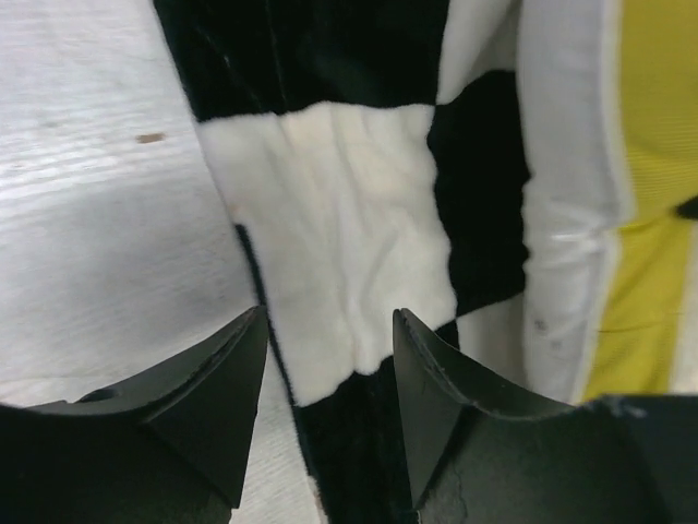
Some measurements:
(1) How far away from the viewer does the point at (51, 43) sit?
a: 336 millimetres
b: 36 millimetres
c: 76 millimetres
d: 160 millimetres
Solution: d
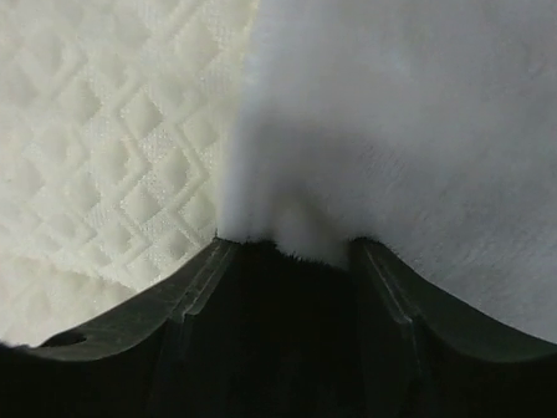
(2) How far away from the viewer does the point at (190, 324) sit?
a: 58 millimetres
b: 85 millimetres
Solution: b
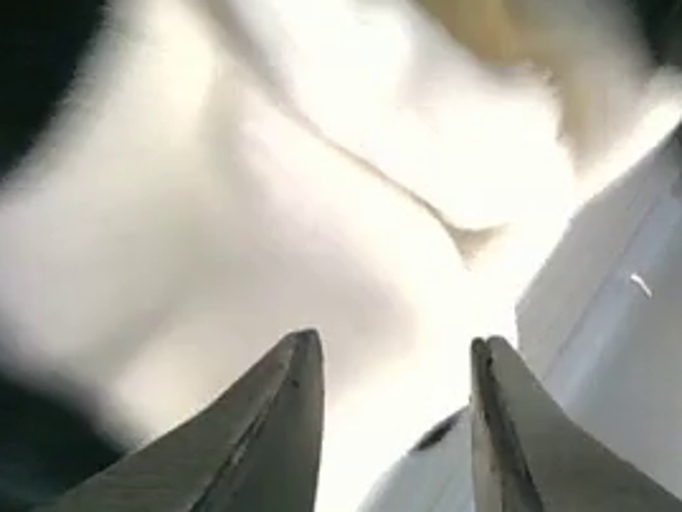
(3) How far away from the viewer does the point at (665, 427) sit?
a: 583 millimetres
b: 1067 millimetres
c: 318 millimetres
d: 174 millimetres
Solution: a
